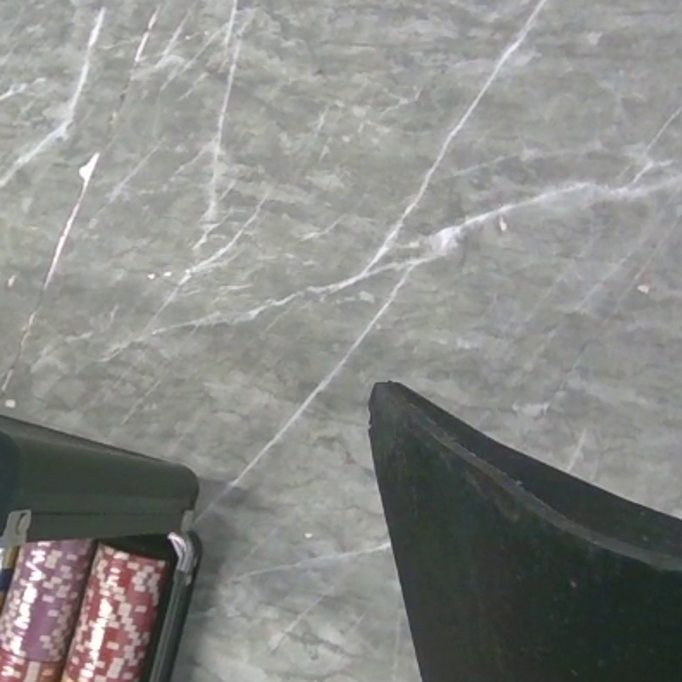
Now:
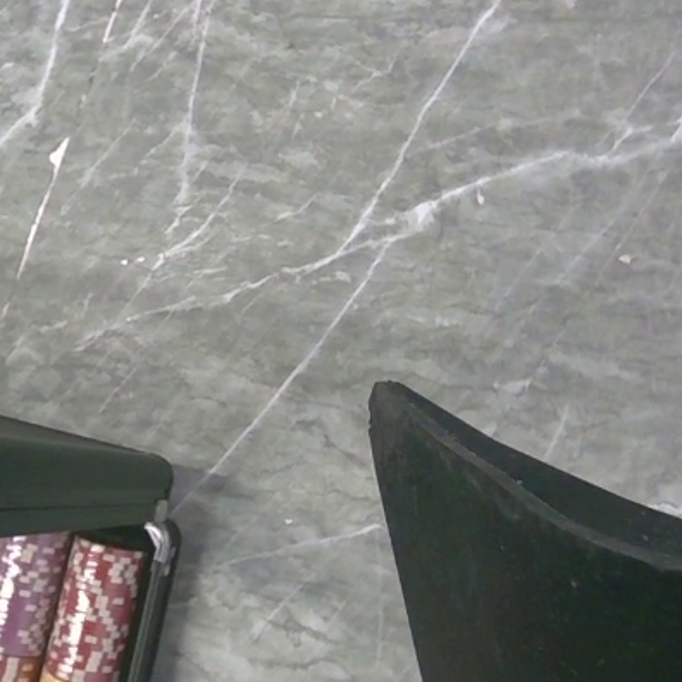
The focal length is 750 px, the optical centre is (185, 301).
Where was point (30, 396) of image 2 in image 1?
[54, 405]
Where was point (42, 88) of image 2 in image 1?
[73, 104]
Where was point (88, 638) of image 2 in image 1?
[110, 644]
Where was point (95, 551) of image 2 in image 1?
[119, 559]
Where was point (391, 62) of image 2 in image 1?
[418, 91]
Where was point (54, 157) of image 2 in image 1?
[84, 171]
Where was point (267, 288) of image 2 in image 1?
[292, 306]
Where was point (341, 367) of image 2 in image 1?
[363, 385]
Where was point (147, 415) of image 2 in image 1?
[170, 427]
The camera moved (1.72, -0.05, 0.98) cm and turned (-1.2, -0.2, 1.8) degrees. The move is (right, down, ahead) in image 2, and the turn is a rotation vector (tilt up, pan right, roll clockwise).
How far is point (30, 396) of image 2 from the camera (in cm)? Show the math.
Same point in image 1: (54, 405)
Lens distortion: small
With the camera's turn undone = (54, 405) rotated by (1.2, 0.2, -1.8) degrees = (60, 393)
Disparity in x = 60 - 30 = 30 px
Pixels from centre = 60 - 185 = -125 px
Depth = (focal length × move right - pixels from centre × move ahead) / disparity = (750 × 1.72 - (-125) × 0.98) / 30 = (1290 - (-122.5)) / 30 = 1412.5 / 30 = 47.1 cm
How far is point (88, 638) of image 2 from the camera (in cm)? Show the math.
Same point in image 1: (110, 644)
Lens distortion: small
With the camera's turn undone = (110, 644) rotated by (1.2, 0.2, -1.8) degrees = (124, 627)
Disparity in x = 124 - 88 = 36 px
Pixels from centre = 124 - 185 = -61 px
Depth = (focal length × move right - pixels from centre × move ahead) / disparity = (750 × 1.72 - (-61) × 0.98) / 36 = (1290 - (-59.78)) / 36 = 1349.78 / 36 = 37.5 cm
